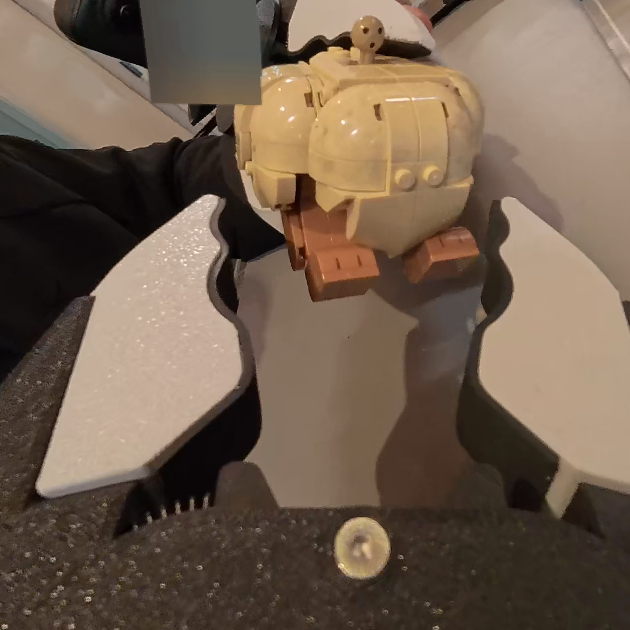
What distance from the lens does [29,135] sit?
2771 mm

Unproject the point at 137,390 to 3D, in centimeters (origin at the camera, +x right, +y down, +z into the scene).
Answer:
(-2.6, 1.0, 7.7)

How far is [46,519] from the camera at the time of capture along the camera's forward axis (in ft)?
0.211

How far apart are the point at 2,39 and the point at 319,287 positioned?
3.618 m

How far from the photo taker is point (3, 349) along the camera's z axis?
1.038ft

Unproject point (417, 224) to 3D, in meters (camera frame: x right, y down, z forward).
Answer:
(0.029, -0.026, 0.123)

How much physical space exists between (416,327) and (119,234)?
0.286 metres

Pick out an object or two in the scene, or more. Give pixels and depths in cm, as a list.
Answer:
- toy [376, 133]: 10.5 cm

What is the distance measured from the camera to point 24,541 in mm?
63

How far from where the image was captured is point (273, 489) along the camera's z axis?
248 millimetres

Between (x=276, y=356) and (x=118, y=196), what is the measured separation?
0.239 meters

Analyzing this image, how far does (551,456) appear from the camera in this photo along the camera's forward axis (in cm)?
6.5

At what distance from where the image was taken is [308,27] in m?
0.172

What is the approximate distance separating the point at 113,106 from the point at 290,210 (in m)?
3.536

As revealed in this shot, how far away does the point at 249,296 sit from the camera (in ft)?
1.259
